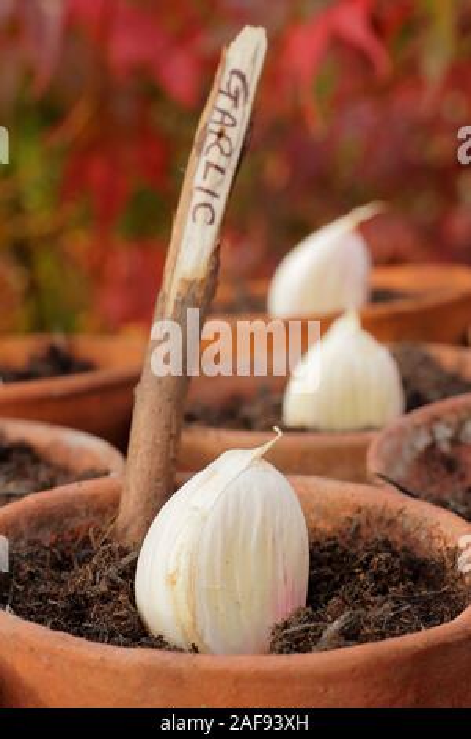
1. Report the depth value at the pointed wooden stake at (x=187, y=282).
Roughly 13.9 in
